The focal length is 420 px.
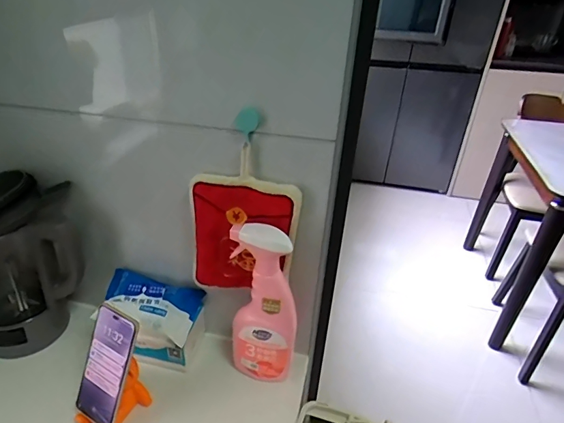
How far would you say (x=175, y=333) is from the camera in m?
0.63

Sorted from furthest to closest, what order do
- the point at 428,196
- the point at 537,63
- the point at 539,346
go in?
the point at 428,196, the point at 537,63, the point at 539,346

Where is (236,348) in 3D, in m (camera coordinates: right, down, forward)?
(-0.073, 0.217, 0.658)

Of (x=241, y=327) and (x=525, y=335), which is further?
(x=525, y=335)

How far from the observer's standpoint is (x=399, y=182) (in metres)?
2.76

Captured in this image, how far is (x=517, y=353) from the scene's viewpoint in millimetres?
1772

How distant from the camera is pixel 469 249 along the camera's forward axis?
2302 millimetres

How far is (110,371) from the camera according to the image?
1.826ft

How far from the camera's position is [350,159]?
709 mm

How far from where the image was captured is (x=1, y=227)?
1.803ft

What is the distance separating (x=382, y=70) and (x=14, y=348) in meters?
2.25

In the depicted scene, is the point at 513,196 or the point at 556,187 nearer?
the point at 556,187

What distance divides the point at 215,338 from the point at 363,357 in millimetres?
1247

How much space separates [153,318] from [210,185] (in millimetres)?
236

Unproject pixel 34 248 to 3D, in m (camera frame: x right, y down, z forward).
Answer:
(-0.391, 0.058, 0.632)

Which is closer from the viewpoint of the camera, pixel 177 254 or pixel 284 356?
pixel 284 356

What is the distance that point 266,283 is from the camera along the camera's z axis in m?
0.58

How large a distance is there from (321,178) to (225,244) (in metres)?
0.17

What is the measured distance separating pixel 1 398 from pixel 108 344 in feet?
0.82

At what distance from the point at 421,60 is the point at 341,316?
1488 millimetres

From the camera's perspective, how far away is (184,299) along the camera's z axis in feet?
2.19

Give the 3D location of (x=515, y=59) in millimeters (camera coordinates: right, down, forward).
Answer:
(1188, -775, 2250)

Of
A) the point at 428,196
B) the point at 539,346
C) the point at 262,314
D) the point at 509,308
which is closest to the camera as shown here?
the point at 262,314
